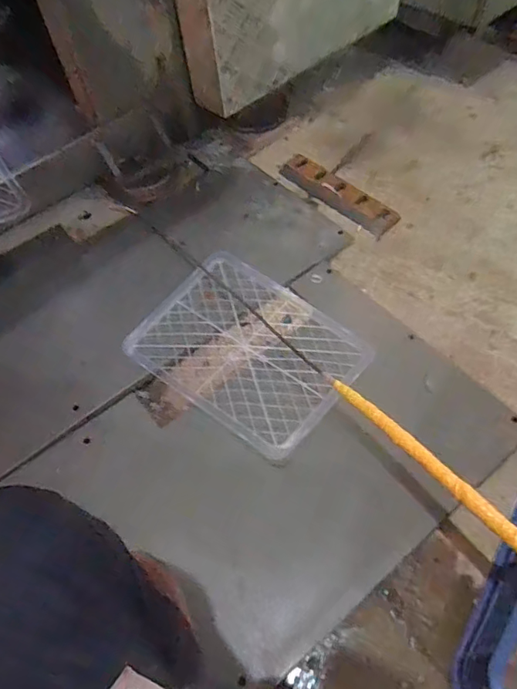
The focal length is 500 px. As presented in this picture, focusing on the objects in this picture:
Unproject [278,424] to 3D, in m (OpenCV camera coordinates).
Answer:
(0.034, 0.137, 0.853)

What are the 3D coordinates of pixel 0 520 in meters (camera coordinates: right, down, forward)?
(-0.206, 0.141, 0.395)

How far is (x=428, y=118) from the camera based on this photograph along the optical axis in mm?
1379

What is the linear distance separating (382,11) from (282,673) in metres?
1.57

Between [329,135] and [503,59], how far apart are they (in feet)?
2.23

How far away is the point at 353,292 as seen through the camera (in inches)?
41.12

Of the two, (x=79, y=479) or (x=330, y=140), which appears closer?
(x=79, y=479)

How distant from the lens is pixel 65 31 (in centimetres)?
107.7

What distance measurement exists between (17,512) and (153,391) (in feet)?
1.82

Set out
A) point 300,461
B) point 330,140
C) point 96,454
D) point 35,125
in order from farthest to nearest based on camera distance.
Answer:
point 330,140 → point 35,125 → point 96,454 → point 300,461

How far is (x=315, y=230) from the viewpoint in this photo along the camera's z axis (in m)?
1.15

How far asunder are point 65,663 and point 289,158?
121.8 centimetres

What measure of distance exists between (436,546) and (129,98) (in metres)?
1.17

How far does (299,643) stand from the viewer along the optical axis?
0.70 meters

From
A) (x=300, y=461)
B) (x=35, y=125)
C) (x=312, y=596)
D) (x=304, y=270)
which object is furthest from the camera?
(x=35, y=125)

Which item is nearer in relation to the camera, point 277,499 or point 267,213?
point 277,499

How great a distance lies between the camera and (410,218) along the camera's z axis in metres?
1.20

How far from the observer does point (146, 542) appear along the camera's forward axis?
789 millimetres

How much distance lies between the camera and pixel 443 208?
1203 mm

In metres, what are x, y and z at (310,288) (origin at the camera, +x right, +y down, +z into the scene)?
(0.110, -0.118, 1.045)

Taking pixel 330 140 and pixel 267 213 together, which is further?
pixel 330 140

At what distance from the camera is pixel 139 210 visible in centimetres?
119.5

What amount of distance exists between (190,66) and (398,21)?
75.0cm
